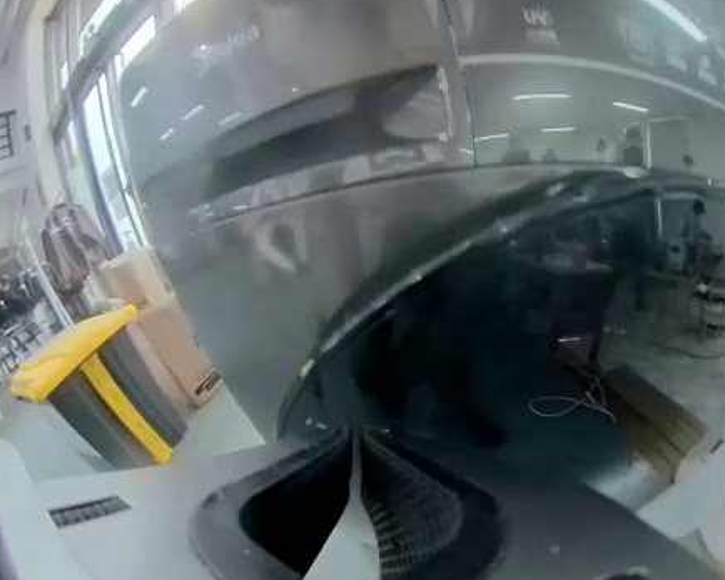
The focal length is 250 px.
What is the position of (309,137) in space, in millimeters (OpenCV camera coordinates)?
(-22, -65, 97)

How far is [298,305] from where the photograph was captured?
138mm

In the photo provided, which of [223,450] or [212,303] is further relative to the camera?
[223,450]

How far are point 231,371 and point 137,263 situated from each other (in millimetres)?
1030

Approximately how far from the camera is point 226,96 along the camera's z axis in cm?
9.6

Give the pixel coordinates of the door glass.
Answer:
(543, 318)

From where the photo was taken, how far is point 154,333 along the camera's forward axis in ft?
2.565

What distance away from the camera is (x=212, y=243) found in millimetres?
135

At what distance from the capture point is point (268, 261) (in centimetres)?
13.0

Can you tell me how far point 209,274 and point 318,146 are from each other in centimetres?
10.7

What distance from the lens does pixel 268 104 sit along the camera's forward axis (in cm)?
9.4

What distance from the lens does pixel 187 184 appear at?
122 mm

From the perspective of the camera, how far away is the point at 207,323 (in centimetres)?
17.1

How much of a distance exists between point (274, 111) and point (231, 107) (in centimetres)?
2.6

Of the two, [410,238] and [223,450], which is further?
[223,450]

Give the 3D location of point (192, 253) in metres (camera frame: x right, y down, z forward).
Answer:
(-0.109, -0.024, 0.144)

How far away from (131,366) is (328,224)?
0.963 m

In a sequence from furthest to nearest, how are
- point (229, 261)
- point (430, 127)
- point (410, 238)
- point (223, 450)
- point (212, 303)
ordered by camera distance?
point (223, 450) > point (212, 303) > point (229, 261) > point (410, 238) > point (430, 127)
